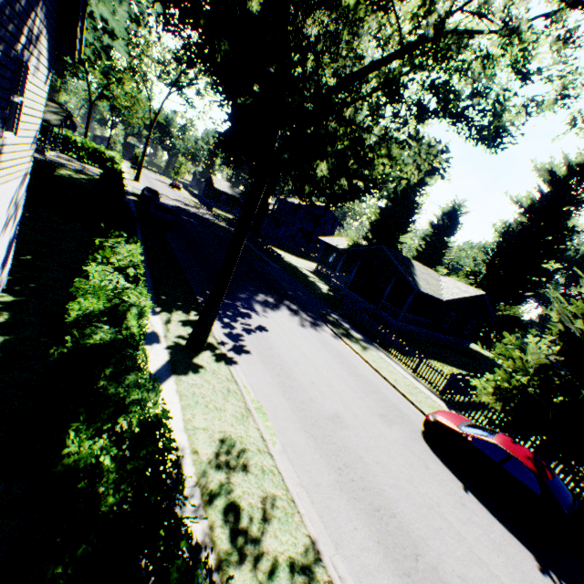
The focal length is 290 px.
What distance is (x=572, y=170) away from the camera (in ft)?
104

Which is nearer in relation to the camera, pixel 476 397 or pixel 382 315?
pixel 476 397

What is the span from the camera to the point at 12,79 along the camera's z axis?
528 cm

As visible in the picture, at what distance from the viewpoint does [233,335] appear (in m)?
12.4

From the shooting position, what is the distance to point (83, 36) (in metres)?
7.35

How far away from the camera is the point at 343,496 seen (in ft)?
23.0

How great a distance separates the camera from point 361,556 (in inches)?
231

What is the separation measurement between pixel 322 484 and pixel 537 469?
730 cm

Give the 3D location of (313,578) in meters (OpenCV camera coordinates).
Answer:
(0.37, 4.91, 5.00)

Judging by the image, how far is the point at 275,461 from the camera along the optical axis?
6988 mm

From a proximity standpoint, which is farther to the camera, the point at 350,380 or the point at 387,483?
the point at 350,380

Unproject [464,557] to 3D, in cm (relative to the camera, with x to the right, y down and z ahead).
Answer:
(404, 625, 686)

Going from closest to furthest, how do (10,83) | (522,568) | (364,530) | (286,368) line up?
(10,83), (364,530), (522,568), (286,368)

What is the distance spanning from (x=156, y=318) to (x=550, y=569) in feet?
45.1

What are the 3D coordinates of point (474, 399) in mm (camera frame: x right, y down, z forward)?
(8630, 5057, 13773)

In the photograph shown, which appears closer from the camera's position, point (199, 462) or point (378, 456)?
point (199, 462)

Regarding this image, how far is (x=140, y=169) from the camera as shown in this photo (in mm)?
49000

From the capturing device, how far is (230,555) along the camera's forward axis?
4.80m

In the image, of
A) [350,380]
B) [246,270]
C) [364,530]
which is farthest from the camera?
[246,270]

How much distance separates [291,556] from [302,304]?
674 inches

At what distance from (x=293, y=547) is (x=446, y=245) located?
43.7 meters

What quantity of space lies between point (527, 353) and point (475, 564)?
803 centimetres

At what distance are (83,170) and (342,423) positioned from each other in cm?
4376
